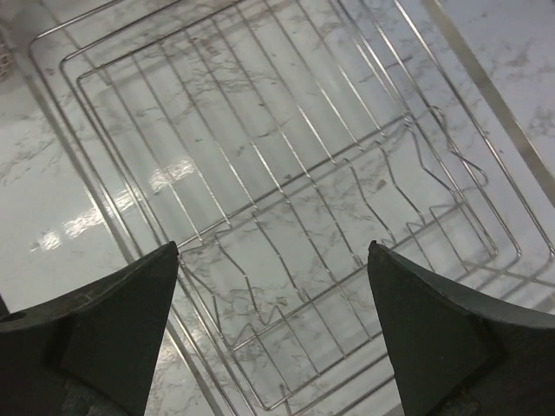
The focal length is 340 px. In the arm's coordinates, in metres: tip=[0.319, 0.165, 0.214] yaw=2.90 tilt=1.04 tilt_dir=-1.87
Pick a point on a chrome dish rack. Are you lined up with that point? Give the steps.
Chrome dish rack: at (272, 136)
Going straight down, the gripper lands at: (252, 262)
Error right in the image ≈ 0.020 m
Error up in the image ≈ 0.133 m
Image right, in the arm's axes = (cos(yaw), sin(yaw)) = (cos(2.90), sin(2.90)) = (-0.971, 0.239)
Image up, in the arm's axes = (-sin(yaw), cos(yaw)) = (-0.239, -0.971)
Move = error right × image right + error up × image up = 0.020 × (-0.971, 0.239) + 0.133 × (-0.239, -0.971) = (-0.051, -0.124) m
New position = tip + move = (0.319, 0.165) + (-0.051, -0.124) = (0.268, 0.041) m
Distance to move = √((-0.051)² + (-0.124)²) = 0.134 m
Lined up (within 0.02 m)? 0.134 ≥ 0.02, so no
